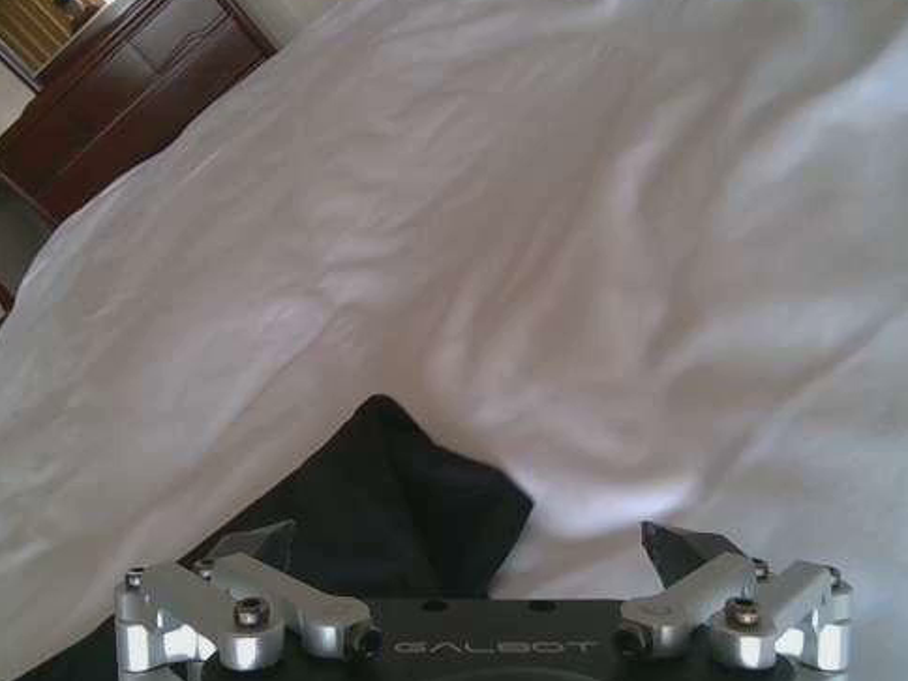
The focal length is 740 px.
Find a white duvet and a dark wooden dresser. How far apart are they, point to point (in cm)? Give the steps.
White duvet: at (661, 201), depth ≈ 31.0 cm
Dark wooden dresser: at (186, 42), depth ≈ 270.5 cm
Gap in the image plane ≈ 151.8 cm
Depth gap = 270.5 - 31.0 = 239.5 cm
Total distance = √(gap in the image plane² + depth gap²) = √(151.8² + 239.5²) = 283.6 cm
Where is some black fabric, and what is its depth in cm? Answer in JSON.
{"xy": [398, 516], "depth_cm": 28.2}
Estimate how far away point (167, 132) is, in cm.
284.0
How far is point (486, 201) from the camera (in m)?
0.449
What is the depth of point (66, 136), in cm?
277.9
